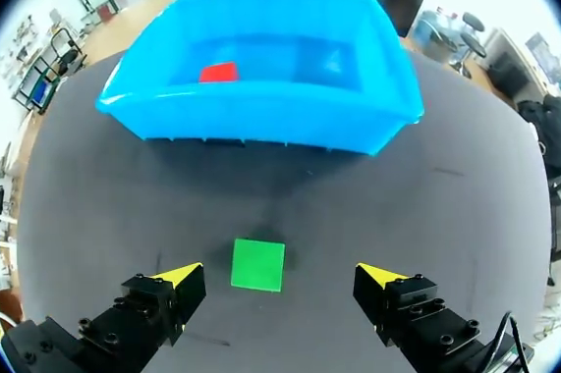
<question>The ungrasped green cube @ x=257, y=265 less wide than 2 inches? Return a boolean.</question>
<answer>true</answer>
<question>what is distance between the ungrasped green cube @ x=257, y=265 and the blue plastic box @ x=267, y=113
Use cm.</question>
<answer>9.1 centimeters</answer>
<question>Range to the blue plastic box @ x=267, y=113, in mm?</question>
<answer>119 millimeters</answer>
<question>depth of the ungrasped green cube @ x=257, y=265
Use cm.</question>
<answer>11.6 centimeters</answer>
